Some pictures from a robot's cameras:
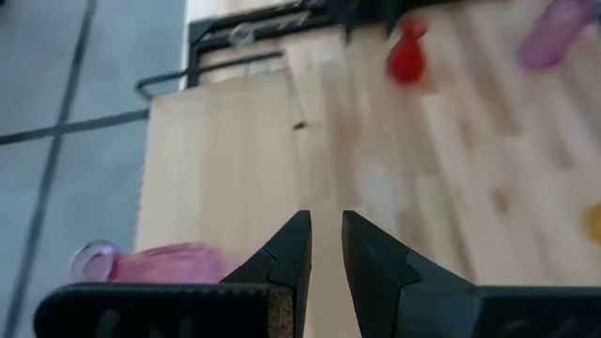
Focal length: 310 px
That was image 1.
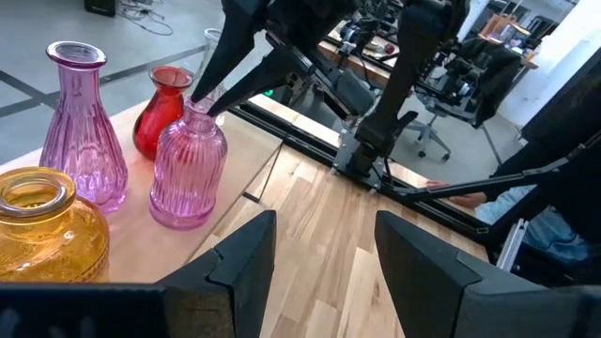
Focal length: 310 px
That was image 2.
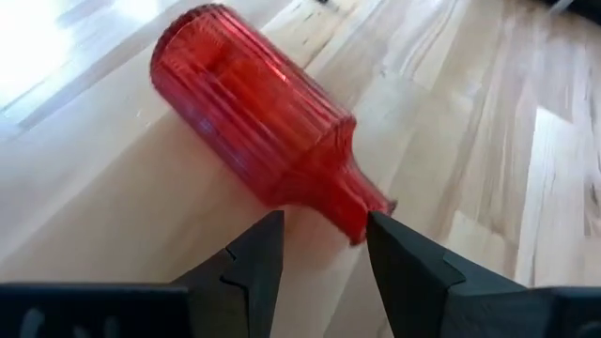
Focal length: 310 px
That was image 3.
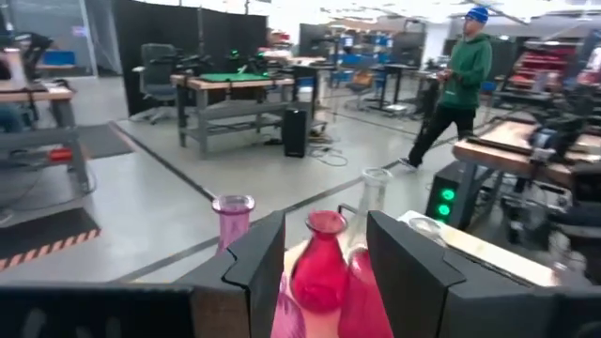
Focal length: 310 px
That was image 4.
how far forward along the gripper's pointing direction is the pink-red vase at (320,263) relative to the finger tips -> Around 16.5 cm
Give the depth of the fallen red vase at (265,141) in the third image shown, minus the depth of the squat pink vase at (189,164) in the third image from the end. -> -13.6 cm
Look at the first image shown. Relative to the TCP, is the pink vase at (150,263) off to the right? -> No
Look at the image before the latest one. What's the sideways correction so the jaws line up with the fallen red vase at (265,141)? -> Left: 2.5 cm
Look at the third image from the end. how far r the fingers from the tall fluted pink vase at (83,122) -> Around 23.0 cm
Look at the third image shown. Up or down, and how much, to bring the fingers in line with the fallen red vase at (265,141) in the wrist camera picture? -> Up: 2.5 cm
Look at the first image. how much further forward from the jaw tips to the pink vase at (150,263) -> Around 10.1 cm
